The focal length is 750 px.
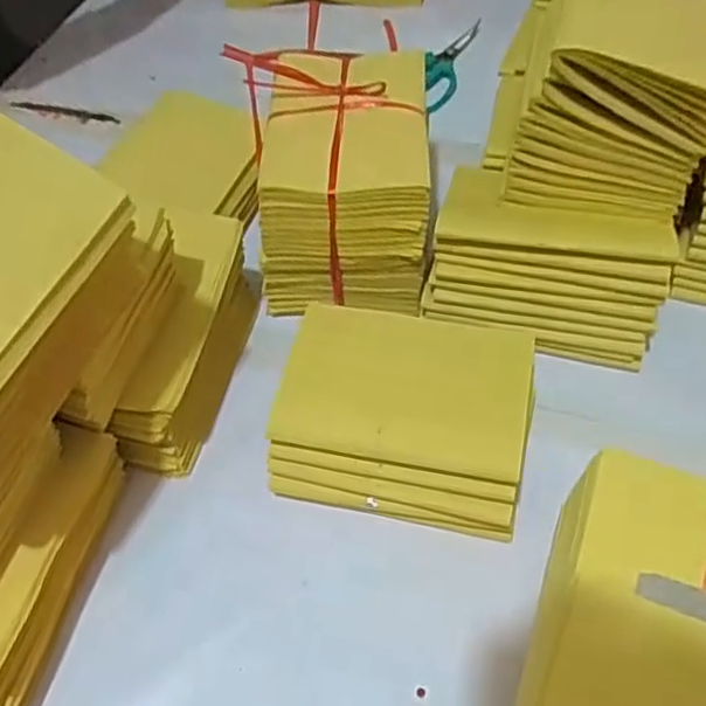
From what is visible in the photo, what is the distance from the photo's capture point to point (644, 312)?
21.07 inches

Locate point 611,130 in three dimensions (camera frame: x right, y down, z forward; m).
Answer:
(0.168, -0.144, 0.488)

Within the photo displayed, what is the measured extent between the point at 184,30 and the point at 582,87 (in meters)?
0.514

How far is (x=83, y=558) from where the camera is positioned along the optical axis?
0.478 m

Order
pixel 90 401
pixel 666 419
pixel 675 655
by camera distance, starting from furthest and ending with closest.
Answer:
pixel 666 419
pixel 90 401
pixel 675 655

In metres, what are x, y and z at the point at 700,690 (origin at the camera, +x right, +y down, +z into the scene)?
(0.135, 0.131, 0.292)

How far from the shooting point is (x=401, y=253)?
0.537 metres

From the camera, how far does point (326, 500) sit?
1.634 ft

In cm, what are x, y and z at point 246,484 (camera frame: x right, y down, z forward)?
(-7.4, 9.1, 51.9)

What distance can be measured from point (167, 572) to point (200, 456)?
8.3 centimetres

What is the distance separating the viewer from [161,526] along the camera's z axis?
506 mm

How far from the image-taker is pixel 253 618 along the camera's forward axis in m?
0.478

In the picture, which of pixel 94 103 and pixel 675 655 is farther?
pixel 94 103

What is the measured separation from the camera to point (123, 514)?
1.668 feet

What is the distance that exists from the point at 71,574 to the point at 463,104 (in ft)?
1.908

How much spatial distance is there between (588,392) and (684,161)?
231 mm

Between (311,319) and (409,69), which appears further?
(409,69)

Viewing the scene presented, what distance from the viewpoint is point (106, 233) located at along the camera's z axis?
0.369 metres

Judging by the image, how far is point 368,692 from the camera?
1.484 ft

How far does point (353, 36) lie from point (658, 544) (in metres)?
0.706

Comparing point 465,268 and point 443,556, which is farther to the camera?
point 465,268

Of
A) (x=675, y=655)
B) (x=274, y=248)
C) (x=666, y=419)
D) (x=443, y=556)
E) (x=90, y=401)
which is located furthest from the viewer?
(x=666, y=419)

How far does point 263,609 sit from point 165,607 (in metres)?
0.063
